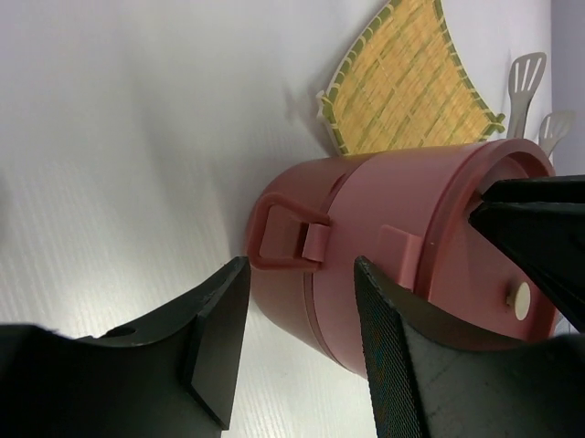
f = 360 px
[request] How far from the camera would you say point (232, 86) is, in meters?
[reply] 0.256 m
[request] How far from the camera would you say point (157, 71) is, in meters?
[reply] 0.226 m
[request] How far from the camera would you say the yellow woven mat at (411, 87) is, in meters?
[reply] 0.367 m
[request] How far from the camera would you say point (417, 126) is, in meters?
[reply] 0.379 m
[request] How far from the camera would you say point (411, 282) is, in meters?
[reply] 0.136 m
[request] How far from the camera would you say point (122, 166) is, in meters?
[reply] 0.218 m
